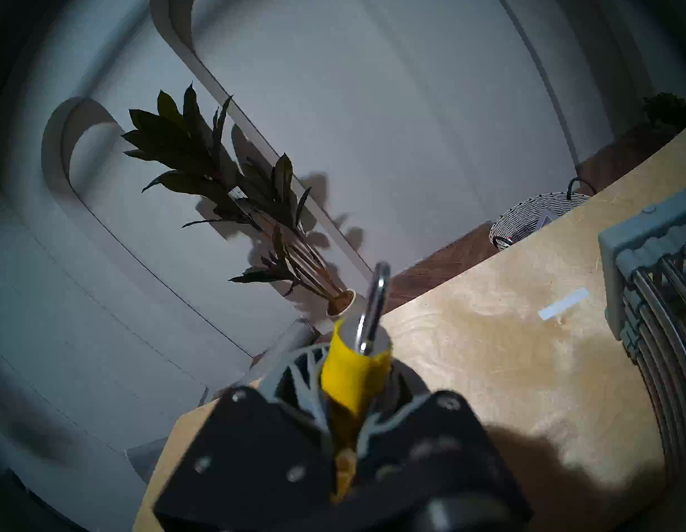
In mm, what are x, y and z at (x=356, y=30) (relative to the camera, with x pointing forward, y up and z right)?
(1143, 1112, 62)

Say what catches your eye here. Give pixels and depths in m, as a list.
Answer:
- woven basket (531, 220): 0.982 m

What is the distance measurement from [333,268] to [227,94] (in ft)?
3.577

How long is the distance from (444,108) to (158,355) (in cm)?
252.0

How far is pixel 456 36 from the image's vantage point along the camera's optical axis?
3.240ft

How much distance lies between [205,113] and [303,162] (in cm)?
53.6

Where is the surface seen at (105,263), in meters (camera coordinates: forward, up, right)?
(1.599, 0.016, -1.573)

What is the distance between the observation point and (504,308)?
241mm

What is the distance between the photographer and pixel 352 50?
1.190 meters

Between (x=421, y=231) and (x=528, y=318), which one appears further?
(x=421, y=231)

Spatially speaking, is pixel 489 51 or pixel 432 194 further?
pixel 432 194

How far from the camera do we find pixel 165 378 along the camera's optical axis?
1934 millimetres

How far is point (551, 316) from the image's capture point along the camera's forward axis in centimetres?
20.4

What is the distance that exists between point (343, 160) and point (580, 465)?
151.3cm

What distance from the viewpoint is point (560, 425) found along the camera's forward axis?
0.473 feet

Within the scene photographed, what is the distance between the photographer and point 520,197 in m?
1.324

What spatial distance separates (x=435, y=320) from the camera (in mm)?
286
